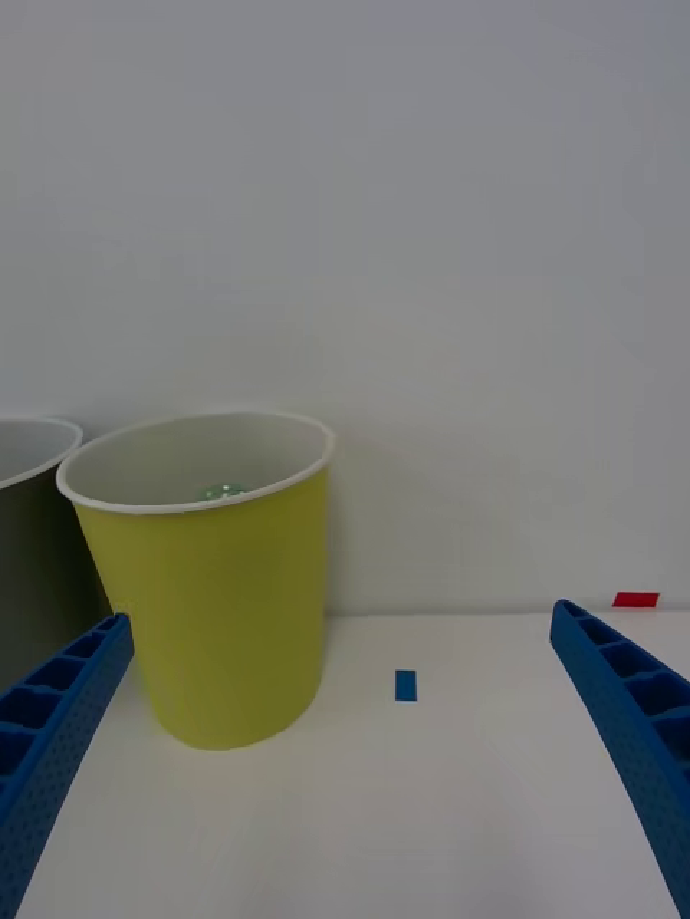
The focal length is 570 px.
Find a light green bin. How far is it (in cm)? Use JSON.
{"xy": [214, 631], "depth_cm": 39.5}
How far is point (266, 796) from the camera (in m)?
0.409
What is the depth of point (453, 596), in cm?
59.4
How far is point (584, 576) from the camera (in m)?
0.580
